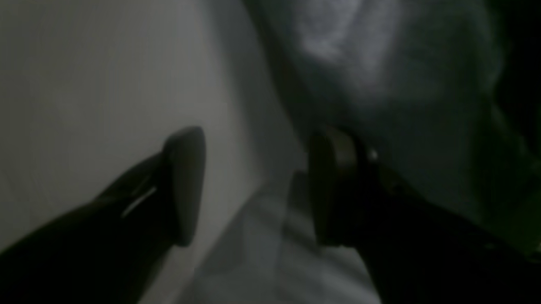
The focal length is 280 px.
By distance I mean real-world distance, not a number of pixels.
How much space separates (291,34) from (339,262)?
10.5cm

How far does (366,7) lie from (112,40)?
0.11 m

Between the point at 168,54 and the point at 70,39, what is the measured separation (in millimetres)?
36

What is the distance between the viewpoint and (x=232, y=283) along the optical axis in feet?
0.38

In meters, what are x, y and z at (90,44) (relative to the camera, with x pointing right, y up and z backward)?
(-0.069, 0.041, -0.107)

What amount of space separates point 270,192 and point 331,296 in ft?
0.18

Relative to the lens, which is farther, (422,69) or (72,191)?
(422,69)

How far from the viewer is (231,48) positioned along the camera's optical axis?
4.75 inches

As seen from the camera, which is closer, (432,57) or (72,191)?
(72,191)

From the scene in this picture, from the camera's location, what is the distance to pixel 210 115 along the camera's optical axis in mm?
117

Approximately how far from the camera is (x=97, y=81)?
107 mm

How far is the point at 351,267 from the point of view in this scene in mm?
129

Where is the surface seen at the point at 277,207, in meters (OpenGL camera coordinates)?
(0.003, -0.024, -0.123)

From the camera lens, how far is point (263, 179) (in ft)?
0.40

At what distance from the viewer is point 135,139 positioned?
0.11 m

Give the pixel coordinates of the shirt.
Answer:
(374, 65)

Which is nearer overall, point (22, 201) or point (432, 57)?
point (22, 201)

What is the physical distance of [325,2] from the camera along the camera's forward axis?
0.411ft
